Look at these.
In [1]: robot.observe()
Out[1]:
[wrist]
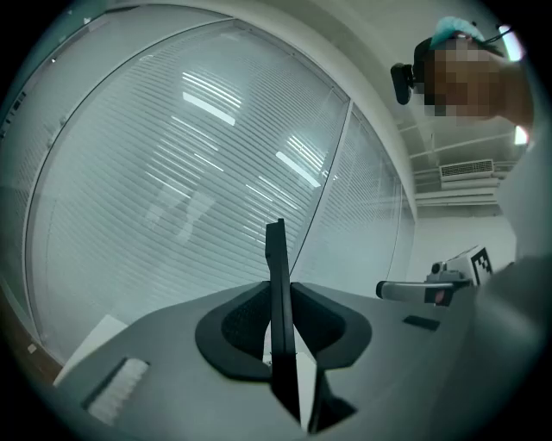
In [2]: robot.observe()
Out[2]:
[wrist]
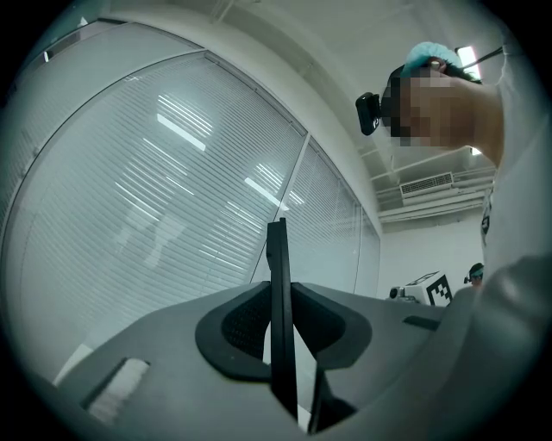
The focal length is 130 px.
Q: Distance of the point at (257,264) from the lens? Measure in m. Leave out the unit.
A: 0.503
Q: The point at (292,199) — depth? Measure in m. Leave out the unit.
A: 0.729
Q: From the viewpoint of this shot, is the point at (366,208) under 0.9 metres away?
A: no
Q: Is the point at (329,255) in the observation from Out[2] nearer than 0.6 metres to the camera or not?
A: no
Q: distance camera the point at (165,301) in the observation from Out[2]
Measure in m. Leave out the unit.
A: 0.308
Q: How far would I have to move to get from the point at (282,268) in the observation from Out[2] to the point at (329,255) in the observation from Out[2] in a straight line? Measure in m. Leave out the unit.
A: 0.856
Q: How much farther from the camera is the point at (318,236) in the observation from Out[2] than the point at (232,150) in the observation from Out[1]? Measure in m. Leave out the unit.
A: 0.442
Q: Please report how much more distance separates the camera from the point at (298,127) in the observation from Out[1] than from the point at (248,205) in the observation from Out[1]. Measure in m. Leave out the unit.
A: 0.092
